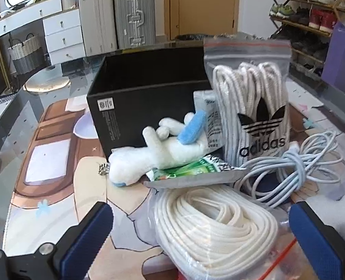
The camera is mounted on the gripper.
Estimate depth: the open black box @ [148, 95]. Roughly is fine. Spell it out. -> Sixteen centimetres.
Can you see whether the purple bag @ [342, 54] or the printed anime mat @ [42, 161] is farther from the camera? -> The purple bag.
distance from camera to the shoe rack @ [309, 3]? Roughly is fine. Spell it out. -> One hundred seven centimetres.
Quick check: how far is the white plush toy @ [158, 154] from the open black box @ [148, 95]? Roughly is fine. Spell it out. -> Five centimetres.
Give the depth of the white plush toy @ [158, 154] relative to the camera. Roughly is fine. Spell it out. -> Sixteen centimetres.
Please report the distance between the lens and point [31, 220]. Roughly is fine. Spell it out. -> Fifteen centimetres.
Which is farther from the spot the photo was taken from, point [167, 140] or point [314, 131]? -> Point [314, 131].
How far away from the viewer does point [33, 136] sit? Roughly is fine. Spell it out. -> Twenty-five centimetres.
